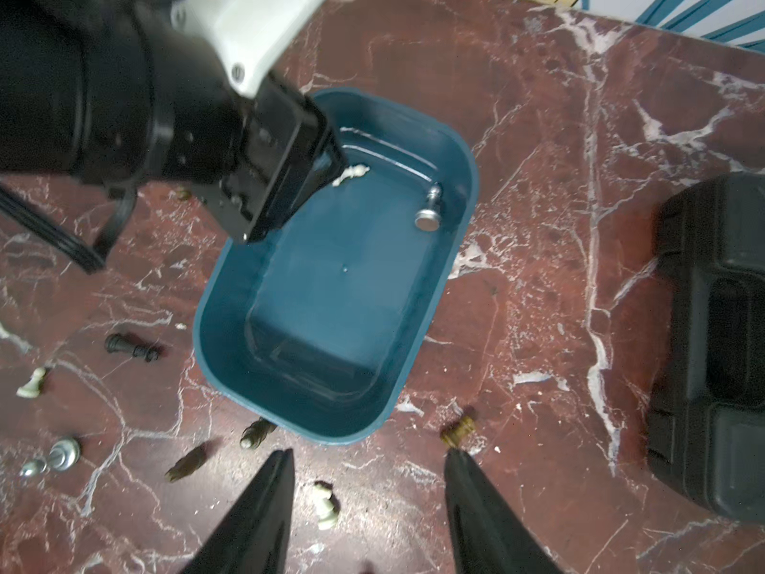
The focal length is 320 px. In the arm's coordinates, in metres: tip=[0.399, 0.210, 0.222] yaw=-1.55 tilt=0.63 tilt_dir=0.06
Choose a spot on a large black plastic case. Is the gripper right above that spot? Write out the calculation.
Large black plastic case: at (743, 397)
Where the gripper would land: (374, 380)
Error right in the image: about 0.274 m
Error up in the image: about -0.005 m
Image right, in the arm's axes = (cos(yaw), sin(yaw)) = (cos(-1.55), sin(-1.55)) = (0.021, -1.000)
Image up, in the arm's axes = (-sin(yaw), cos(yaw)) = (1.000, 0.021)
Move = error right * image right + error up * image up = 0.274 * (0.021, -1.000) + (-0.005) * (1.000, 0.021) = (0.001, -0.274) m
Goal = tip + move = (0.399, 0.210) + (0.001, -0.274) = (0.400, -0.064) m
Distance to move = sqrt(0.001^2 + (-0.274)^2) = 0.274 m
Lined up (within 0.02 m)? 0.274 >= 0.02, so no
